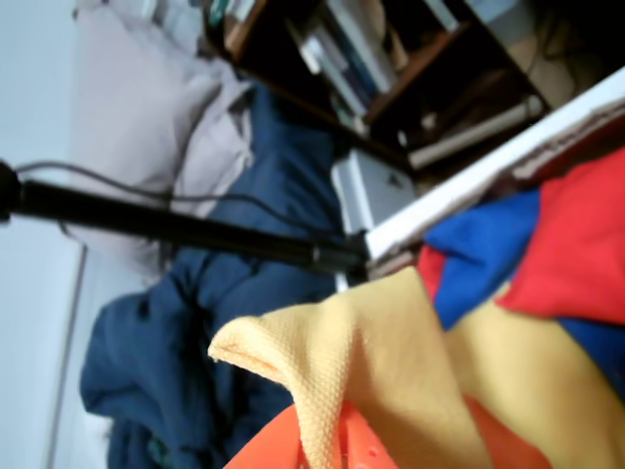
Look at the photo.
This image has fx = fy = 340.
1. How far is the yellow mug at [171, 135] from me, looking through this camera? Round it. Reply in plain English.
I can't tell, because I don't see any yellow mug.
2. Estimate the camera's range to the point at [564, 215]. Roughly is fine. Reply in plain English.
127mm or so.
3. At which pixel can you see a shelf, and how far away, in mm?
[418, 70], 516mm
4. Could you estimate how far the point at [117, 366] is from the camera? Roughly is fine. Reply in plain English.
Roughly 545mm from the viewpoint.
